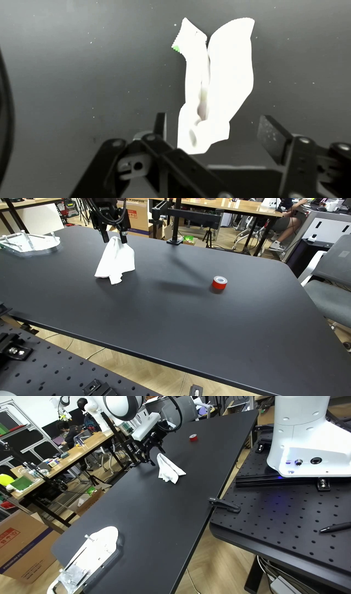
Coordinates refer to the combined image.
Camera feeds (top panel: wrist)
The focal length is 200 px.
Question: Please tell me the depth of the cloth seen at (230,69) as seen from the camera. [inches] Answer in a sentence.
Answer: The estimated depth of the cloth seen at (230,69) from the camera is 8.5 in.

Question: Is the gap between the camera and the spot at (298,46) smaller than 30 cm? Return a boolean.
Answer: true

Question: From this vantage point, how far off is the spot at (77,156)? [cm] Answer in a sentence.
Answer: The camera sees the spot at (77,156) at a depth of 33.8 cm.

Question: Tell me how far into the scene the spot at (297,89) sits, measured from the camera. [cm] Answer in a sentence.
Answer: Along the camera's viewing axis, the spot at (297,89) is 25.1 cm out.

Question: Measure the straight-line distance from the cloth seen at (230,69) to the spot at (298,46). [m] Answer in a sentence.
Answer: The Euclidean distance from the cloth seen at (230,69) to the spot at (298,46) measures 0.096 m.

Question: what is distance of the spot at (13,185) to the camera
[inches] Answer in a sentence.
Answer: The camera sees the spot at (13,185) at a depth of 15.1 in.

